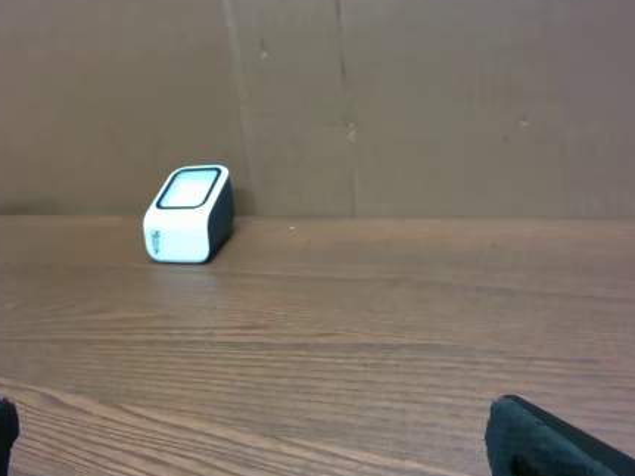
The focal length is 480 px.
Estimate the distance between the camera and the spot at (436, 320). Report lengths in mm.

431 millimeters.

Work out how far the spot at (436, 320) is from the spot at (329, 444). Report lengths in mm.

162 millimeters.

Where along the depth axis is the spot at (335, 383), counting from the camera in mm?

369 millimeters.

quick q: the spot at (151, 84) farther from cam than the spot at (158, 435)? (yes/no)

Yes.

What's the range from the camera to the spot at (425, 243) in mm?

566 millimeters.

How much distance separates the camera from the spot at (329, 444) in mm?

317 millimeters.

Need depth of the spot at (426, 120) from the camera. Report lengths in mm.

580 millimeters.

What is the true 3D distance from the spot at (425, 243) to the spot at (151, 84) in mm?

435 millimeters.

